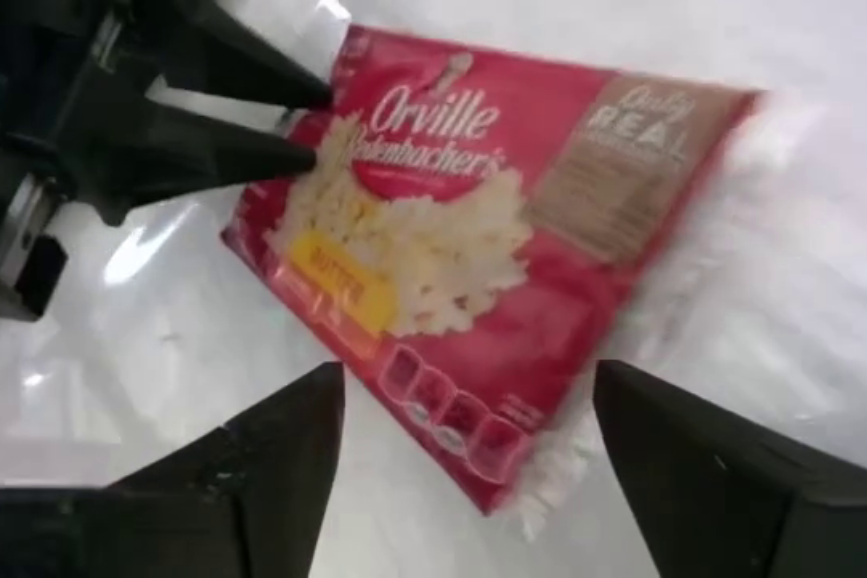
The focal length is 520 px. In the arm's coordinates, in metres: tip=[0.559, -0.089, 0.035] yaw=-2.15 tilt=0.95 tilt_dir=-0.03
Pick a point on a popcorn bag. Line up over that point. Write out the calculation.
Popcorn bag: at (453, 249)
Spot straight below the gripper: (504, 394)
Error right in the picture ≈ -0.010 m
Error up in the picture ≈ 0.040 m
Picture right, in the arm's axes = (cos(yaw), sin(yaw)) = (cos(-2.15), sin(-2.15)) = (-0.547, -0.837)
Picture up, in the arm's axes = (-sin(yaw), cos(yaw)) = (0.837, -0.547)
Move = error right × picture right + error up × picture up = -0.010 × (-0.547, -0.837) + 0.040 × (0.837, -0.547) = (0.039, -0.014) m
Goal = tip + move = (0.559, -0.089) + (0.039, -0.014) = (0.598, -0.103) m
Distance to move = √(0.039² + (-0.014)²) = 0.041 m
Lined up already (within 0.02 m)? 0.041 ≥ 0.02, so no
